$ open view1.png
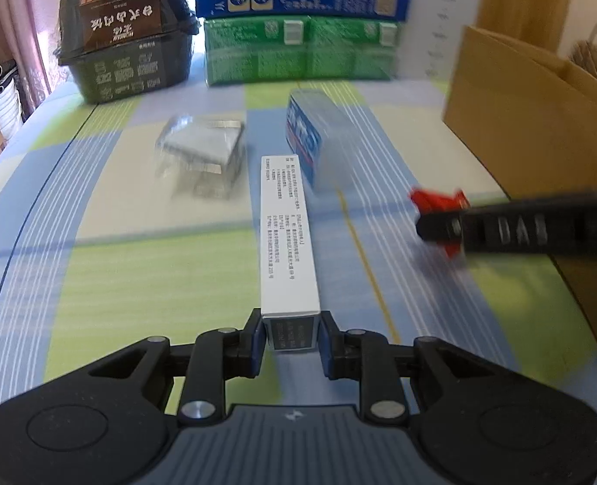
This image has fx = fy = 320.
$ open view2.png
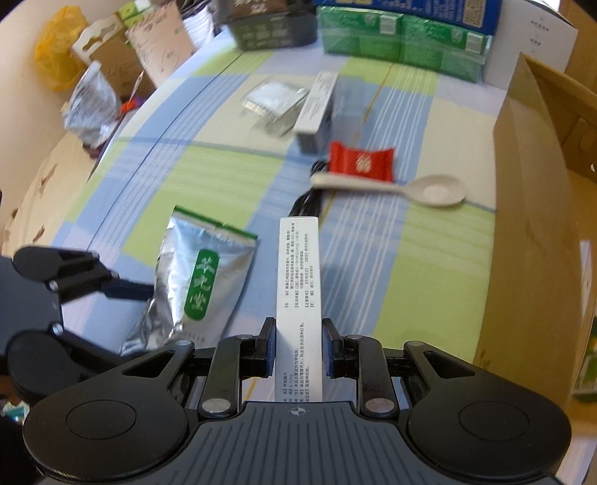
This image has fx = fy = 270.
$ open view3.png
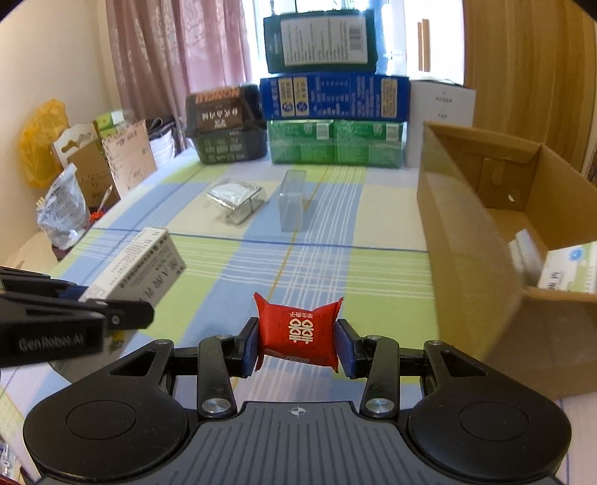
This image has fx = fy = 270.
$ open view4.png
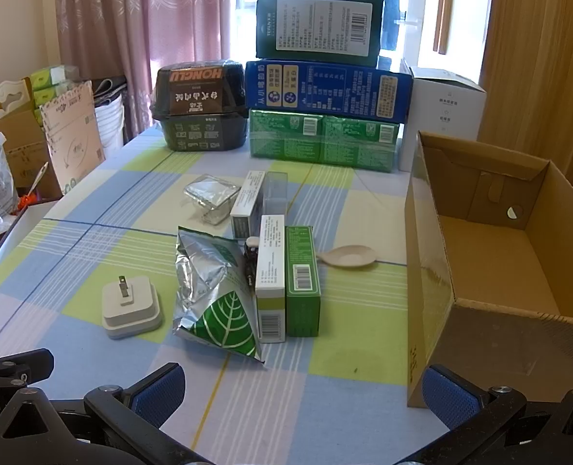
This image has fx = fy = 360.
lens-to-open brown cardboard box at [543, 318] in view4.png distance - 18 cm
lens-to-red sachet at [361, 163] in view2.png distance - 26 cm
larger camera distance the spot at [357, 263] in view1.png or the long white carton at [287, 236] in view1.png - the spot at [357, 263] in view1.png
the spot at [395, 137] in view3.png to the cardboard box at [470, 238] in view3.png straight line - 37 cm
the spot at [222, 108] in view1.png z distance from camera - 34 cm
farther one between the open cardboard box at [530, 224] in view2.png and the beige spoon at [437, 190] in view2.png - the beige spoon
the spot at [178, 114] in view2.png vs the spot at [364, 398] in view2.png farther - the spot at [178, 114] in view2.png
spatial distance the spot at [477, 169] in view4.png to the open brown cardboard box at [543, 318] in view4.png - 32 cm
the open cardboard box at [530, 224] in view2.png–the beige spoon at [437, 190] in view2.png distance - 12 cm
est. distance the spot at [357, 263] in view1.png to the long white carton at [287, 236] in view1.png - 7 cm
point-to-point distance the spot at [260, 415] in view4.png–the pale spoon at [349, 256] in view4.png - 23 cm
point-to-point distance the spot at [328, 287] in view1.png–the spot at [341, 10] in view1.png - 35 cm
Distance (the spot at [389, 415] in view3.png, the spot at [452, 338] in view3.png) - 16 cm
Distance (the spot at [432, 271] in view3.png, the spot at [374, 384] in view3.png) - 24 cm
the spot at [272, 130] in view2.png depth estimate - 32 cm
